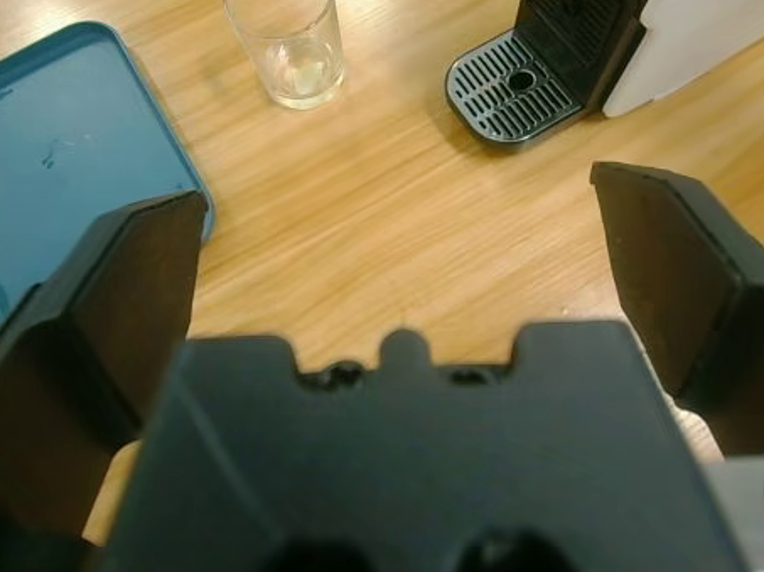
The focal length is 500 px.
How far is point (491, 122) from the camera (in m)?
0.350
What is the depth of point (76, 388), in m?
0.076
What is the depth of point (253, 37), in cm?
32.3
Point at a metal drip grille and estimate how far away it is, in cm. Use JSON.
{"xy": [503, 90], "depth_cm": 35.8}
